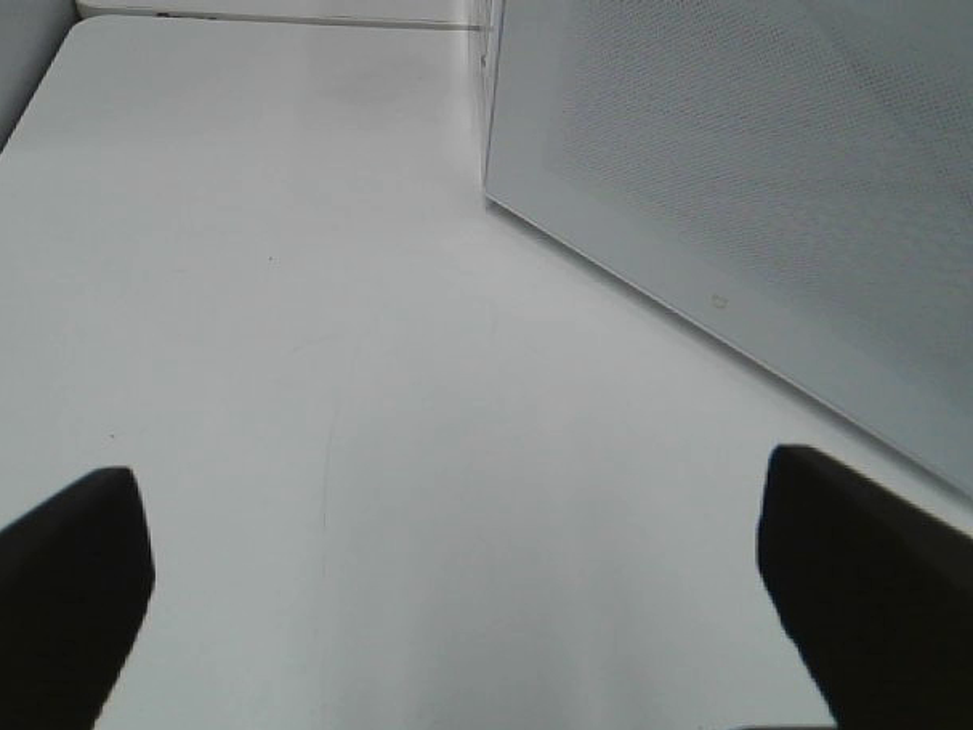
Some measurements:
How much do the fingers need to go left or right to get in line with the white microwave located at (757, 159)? Right 14 cm.
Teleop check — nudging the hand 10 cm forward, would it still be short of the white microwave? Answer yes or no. Yes.
